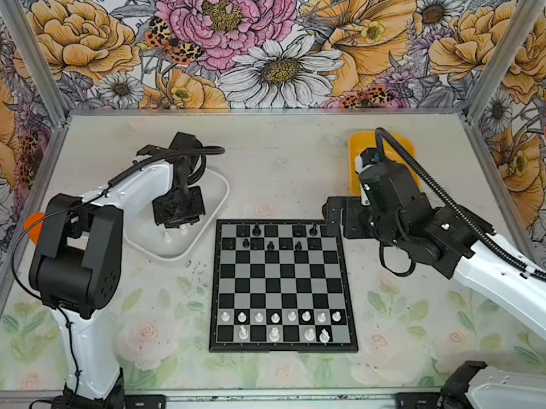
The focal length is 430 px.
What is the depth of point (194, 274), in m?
0.929
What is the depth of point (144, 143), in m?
1.181
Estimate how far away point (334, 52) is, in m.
1.136
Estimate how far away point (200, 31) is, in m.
1.087
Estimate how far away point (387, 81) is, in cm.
122.0
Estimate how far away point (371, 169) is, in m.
0.621
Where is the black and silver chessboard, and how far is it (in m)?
(290, 291), 0.893 m
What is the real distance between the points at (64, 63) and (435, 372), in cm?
112.0
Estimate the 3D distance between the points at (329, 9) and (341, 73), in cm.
20.8
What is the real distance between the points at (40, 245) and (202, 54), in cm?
72.9
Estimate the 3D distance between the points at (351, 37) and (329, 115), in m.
0.259
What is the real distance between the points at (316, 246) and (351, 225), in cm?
27.2
